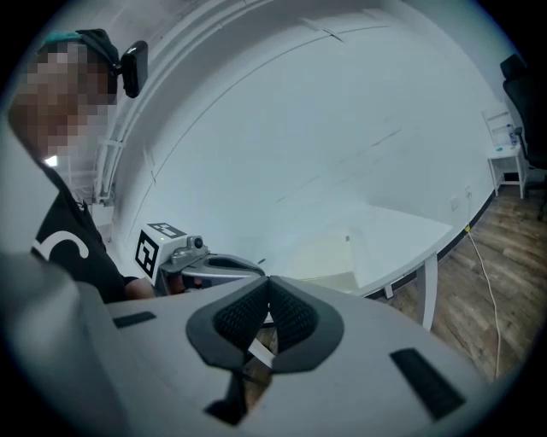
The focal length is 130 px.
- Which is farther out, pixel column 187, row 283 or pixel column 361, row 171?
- I'd go with pixel column 361, row 171.
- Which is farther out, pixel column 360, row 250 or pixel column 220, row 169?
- I'd go with pixel column 220, row 169.
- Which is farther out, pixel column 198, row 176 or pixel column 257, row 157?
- I'd go with pixel column 198, row 176.
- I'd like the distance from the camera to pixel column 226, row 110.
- 34.6 in, roughly.
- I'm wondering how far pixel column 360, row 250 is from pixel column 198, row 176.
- My estimate is 50.0 in.
